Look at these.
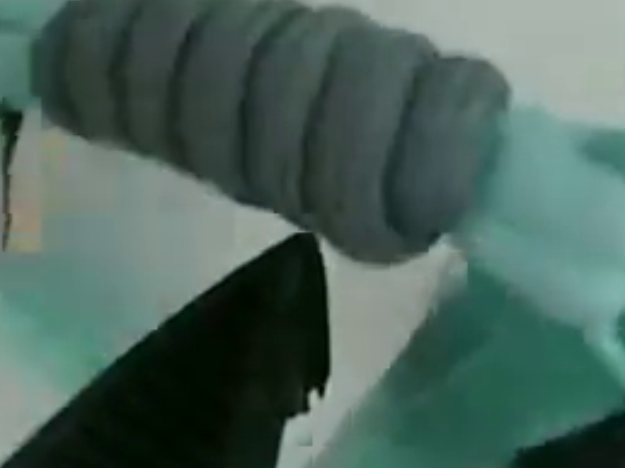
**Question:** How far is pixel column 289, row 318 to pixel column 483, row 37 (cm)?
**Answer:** 6.2

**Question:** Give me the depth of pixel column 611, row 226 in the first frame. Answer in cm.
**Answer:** 7.7

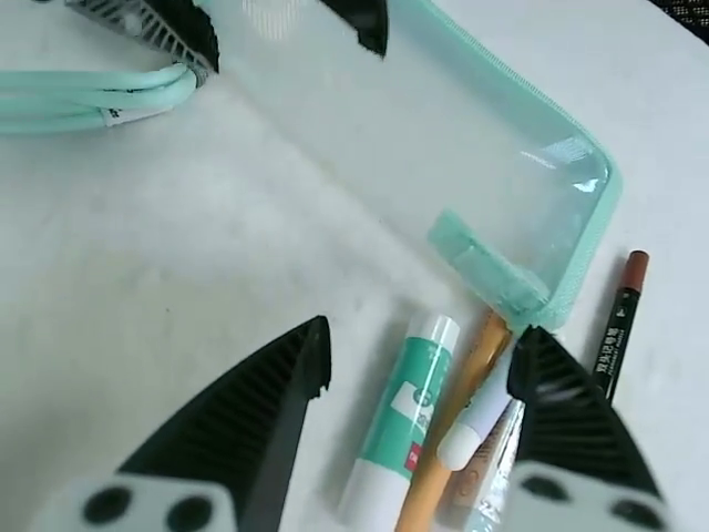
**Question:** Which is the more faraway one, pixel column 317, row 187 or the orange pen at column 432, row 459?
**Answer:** pixel column 317, row 187

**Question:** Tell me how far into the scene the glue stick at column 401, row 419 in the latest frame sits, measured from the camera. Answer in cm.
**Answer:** 17.5

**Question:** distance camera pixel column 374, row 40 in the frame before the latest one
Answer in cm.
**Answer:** 7.7

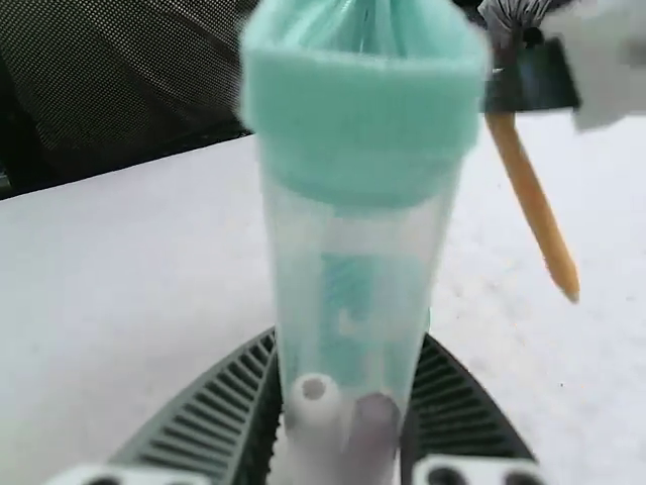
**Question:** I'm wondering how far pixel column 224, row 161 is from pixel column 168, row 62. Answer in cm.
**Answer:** 23.2

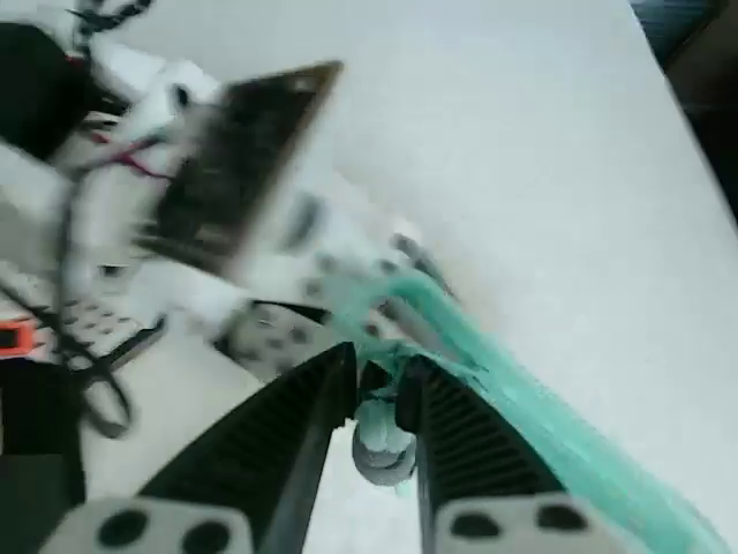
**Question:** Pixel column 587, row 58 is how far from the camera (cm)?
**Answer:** 44.2

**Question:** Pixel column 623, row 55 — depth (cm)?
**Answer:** 45.6

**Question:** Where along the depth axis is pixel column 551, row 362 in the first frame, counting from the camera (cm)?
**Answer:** 9.6

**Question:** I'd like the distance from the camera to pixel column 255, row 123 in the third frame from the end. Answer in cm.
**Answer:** 22.5

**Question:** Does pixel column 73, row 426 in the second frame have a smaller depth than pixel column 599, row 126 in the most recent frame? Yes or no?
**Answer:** Yes.

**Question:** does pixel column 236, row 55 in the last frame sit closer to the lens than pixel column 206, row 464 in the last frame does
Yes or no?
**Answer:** No.

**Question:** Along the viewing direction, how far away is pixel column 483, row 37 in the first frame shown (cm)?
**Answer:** 16.2

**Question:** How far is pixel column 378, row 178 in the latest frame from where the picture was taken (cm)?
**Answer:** 36.2

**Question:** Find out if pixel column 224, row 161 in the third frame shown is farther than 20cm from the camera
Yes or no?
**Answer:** Yes.

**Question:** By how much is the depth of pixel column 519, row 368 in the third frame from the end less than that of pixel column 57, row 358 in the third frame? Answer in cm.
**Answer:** 16.0

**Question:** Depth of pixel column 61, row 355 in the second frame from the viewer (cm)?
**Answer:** 16.7

